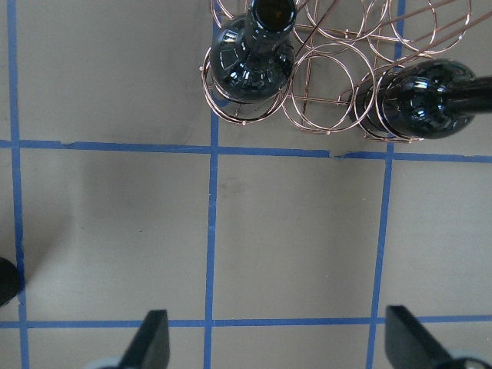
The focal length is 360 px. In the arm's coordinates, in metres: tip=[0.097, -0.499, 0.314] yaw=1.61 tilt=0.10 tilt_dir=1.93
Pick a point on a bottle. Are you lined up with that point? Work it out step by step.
Bottle: pixel (251, 53)
Spot straight below the gripper: (234, 209)
Error right in the picture ≈ 0.004 m
Error up in the picture ≈ 0.143 m
Picture right, in the arm's axes = (cos(yaw), sin(yaw)) = (cos(1.61), sin(1.61)) = (-0.039, 0.999)
Picture up, in the arm's axes = (-sin(yaw), cos(yaw)) = (-0.999, -0.039)
Move = error right × picture right + error up × picture up = 0.004 × (-0.039, 0.999) + 0.143 × (-0.999, -0.039) = (-0.143, -0.002) m
New position = tip + move = (0.097, -0.499) + (-0.143, -0.002) = (-0.046, -0.501) m
Length of the move = √((-0.143)² + (-0.002)²) = 0.143 m
Lined up (within 0.02 m)? 0.143 ≥ 0.02, so no
